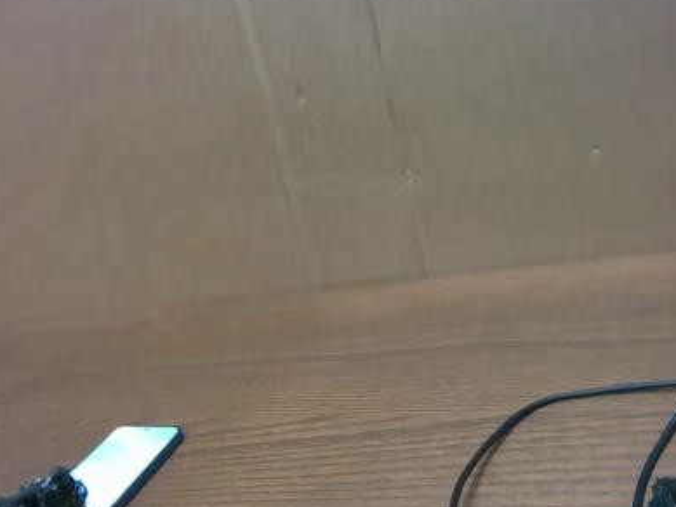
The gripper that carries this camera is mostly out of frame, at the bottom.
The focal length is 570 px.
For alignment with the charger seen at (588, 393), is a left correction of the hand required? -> No.
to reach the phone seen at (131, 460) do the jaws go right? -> No.
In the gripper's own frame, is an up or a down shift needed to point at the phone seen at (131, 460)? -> Shift down.
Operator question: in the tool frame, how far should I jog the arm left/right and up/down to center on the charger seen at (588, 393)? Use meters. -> It's 0.149 m right and 0.156 m down.
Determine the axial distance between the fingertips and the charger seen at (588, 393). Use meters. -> Looks like 0.264 m.
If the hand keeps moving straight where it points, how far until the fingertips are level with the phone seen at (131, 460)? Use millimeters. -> 278 mm or so.
